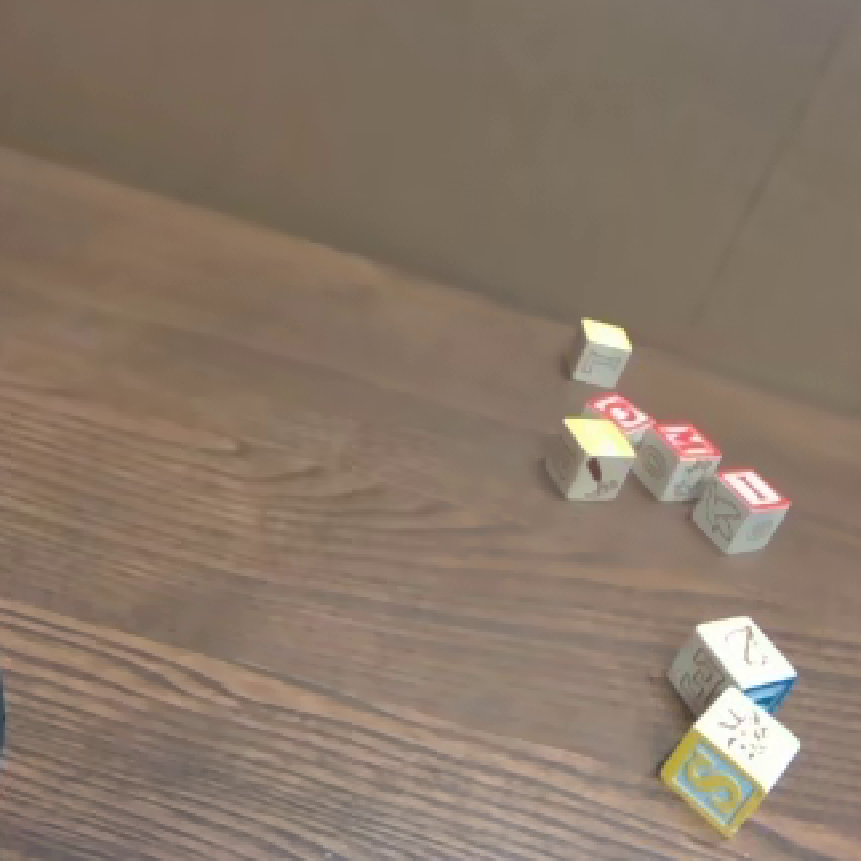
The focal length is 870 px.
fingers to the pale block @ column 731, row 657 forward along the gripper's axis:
176 mm
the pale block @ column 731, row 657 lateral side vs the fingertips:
Right
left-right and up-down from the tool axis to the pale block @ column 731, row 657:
110 mm to the right, then 163 mm down
